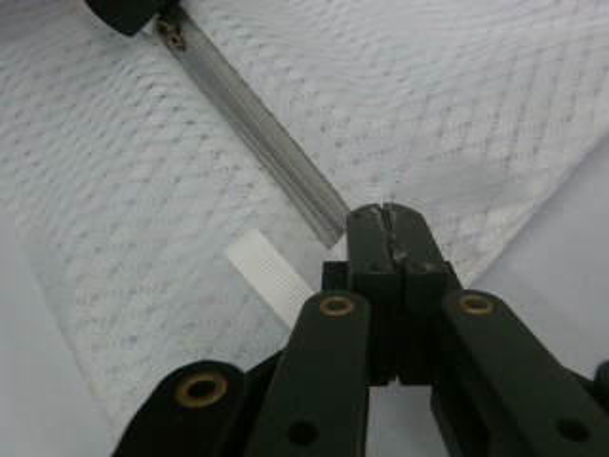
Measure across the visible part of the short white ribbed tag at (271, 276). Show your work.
Actual size ≈ 1.0 cm
Opposite edges: (255, 291), (288, 261)
Apparent size = √((288 − 255)² + (291 − 261)²) = 45 px
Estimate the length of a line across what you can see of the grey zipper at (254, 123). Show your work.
Actual size ≈ 1.3 cm
Opposite edges: (238, 136), (269, 111)
Apparent size = √((269 − 238)² + (136 − 111)²) = 40 px
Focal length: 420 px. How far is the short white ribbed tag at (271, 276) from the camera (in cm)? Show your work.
Depth = focal length × actual size ÷ apparent size = 420 × 1.0 ÷ 45 = 9.3 cm
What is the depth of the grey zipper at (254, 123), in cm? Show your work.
Depth = focal length × actual size ÷ apparent size = 420 × 1.3 ÷ 40 = 13.7 cm
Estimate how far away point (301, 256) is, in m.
0.101
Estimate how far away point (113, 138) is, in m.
0.145
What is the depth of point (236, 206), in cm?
11.4
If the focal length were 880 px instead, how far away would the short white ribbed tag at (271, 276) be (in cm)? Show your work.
Depth = focal length × actual size ÷ apparent size = 880 × 1.0 ÷ 45 = 19.6 cm
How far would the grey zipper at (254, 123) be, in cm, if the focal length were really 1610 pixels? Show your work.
Depth = focal length × actual size ÷ apparent size = 1610 × 1.3 ÷ 40 = 52.3 cm
